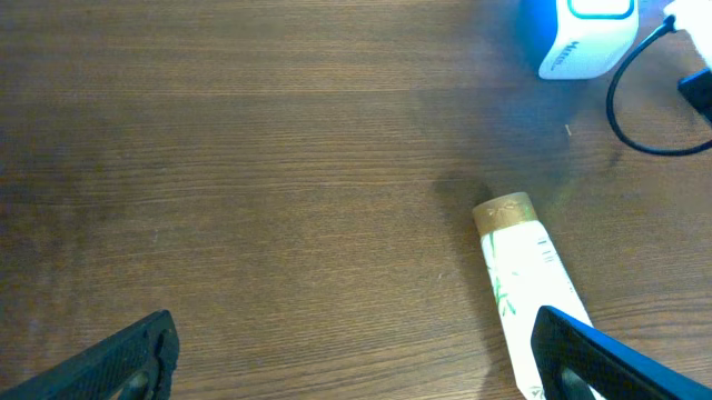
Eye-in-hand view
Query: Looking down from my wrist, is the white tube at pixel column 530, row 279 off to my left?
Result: No
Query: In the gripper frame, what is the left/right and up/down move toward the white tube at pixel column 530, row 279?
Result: Right: 131 millimeters; down: 101 millimeters.
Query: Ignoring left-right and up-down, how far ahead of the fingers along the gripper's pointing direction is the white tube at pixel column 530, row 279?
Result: About 148 millimeters.
